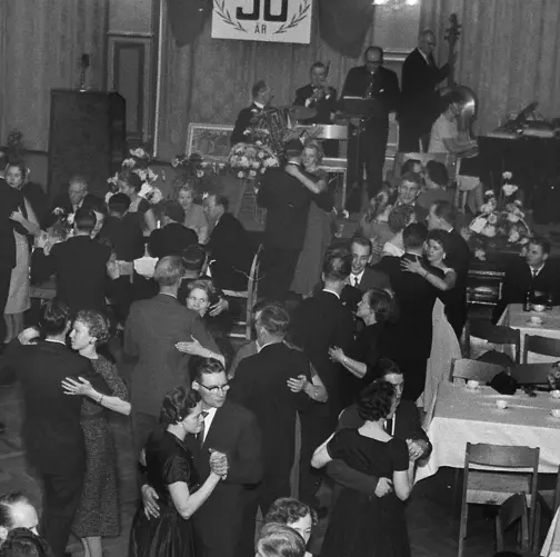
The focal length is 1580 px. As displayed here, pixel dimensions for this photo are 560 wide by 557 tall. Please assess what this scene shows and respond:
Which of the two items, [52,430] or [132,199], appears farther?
[132,199]

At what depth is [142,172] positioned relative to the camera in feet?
37.5

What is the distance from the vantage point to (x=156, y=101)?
16.2 meters

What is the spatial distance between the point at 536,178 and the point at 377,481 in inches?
346

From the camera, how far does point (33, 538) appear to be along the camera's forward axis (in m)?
4.56

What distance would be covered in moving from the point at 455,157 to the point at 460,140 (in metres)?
0.16

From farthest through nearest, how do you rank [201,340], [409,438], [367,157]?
[367,157], [201,340], [409,438]

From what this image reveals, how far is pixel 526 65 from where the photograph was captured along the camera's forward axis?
51.4 ft

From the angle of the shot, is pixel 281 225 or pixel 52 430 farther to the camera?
pixel 281 225

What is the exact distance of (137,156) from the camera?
11.9m

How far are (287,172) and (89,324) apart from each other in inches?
160

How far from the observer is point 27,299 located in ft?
33.6

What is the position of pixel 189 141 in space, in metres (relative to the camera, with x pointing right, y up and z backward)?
(-0.91, 1.38, -16.00)

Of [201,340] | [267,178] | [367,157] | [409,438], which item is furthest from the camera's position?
[367,157]

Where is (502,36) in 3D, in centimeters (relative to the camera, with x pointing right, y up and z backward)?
(215, 235, -1569)

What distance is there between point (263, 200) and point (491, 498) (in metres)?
3.21

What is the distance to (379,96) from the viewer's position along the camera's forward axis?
47.8 ft

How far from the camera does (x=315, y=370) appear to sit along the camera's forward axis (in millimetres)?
7585

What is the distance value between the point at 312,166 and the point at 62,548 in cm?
462

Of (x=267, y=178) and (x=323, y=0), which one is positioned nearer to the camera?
(x=267, y=178)

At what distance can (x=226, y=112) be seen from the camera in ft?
53.1

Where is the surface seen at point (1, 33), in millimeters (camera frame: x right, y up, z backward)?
(-2916, 2569, -16462)

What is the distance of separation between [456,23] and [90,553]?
9.53m
